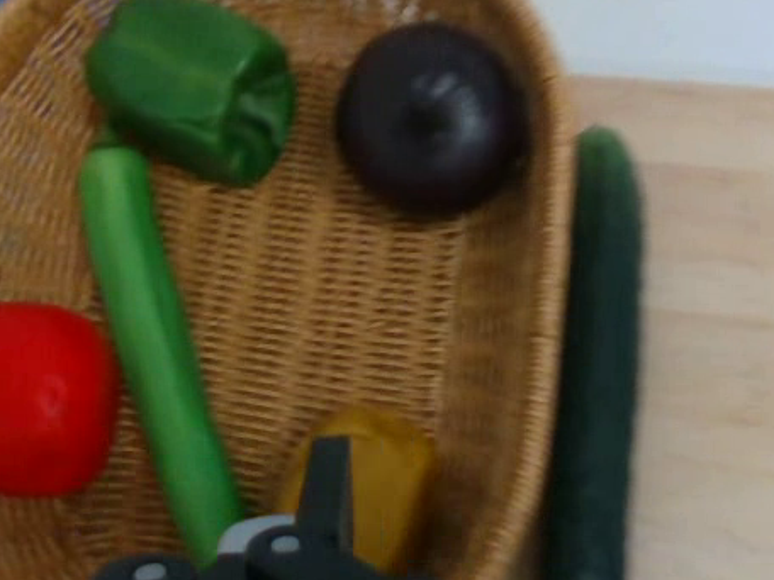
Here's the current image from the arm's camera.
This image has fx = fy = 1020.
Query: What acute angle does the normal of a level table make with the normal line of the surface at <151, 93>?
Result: 23°.
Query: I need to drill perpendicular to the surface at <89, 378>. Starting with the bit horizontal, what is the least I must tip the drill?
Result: 20°.
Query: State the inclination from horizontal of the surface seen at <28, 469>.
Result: 64°.
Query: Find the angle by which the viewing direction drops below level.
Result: 64°.
